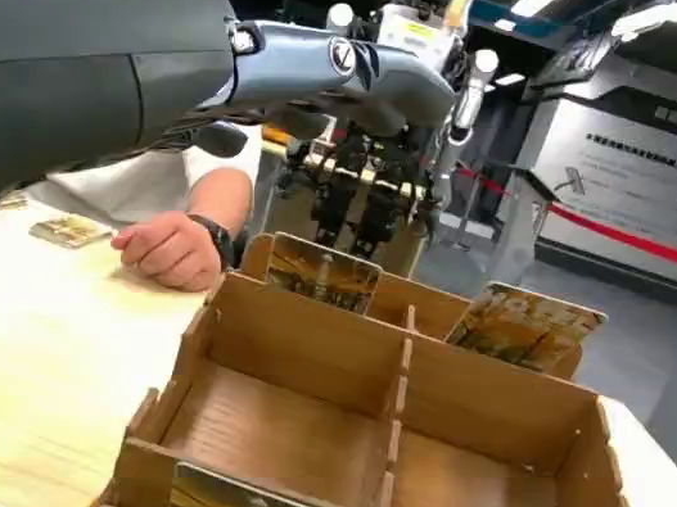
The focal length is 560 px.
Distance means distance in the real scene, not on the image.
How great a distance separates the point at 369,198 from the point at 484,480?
201.1 centimetres

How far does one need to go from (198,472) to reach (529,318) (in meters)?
0.165

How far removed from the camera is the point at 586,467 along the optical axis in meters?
0.270

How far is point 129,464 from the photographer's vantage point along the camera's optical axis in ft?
0.621

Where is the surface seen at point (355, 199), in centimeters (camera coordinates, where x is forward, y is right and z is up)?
(230.7, 6.5, 22.1)

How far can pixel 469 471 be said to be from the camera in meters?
0.289

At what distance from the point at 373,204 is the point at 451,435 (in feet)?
6.571

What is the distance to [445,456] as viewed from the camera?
0.968 ft

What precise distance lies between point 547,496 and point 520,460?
21 millimetres

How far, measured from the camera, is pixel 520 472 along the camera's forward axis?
0.982 feet

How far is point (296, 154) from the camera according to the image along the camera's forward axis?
2258 millimetres

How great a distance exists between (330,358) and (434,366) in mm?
53

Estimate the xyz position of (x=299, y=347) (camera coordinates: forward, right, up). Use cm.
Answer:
(29.3, -2.1, -4.9)

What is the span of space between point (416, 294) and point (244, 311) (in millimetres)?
97

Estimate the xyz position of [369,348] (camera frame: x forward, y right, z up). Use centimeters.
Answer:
(28.8, 1.5, -4.9)

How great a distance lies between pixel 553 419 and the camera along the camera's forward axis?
291 millimetres

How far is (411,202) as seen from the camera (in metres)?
2.329

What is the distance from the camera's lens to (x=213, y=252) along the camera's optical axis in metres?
0.575
